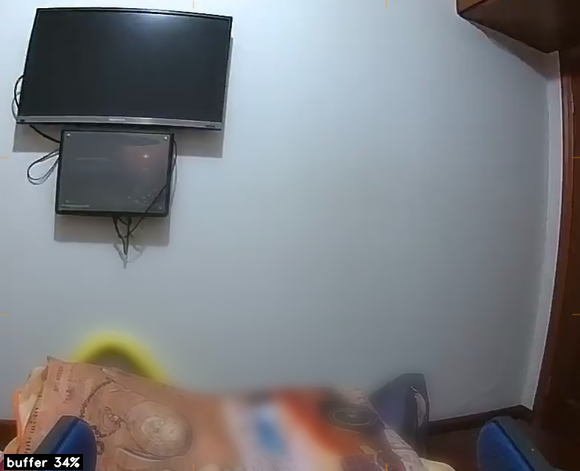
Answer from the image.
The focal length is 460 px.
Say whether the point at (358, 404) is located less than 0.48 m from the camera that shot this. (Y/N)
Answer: N
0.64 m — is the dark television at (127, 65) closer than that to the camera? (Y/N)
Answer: N
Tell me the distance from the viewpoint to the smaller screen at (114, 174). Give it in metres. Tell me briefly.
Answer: Close to 1.44 m.
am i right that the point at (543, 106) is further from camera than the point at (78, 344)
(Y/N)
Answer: Y
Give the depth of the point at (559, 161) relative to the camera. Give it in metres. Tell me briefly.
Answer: About 2.10 m from the camera.
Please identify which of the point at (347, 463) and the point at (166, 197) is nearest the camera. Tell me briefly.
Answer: Should be the point at (347, 463).
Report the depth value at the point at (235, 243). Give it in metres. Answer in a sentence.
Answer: The depth is 1.66 m.
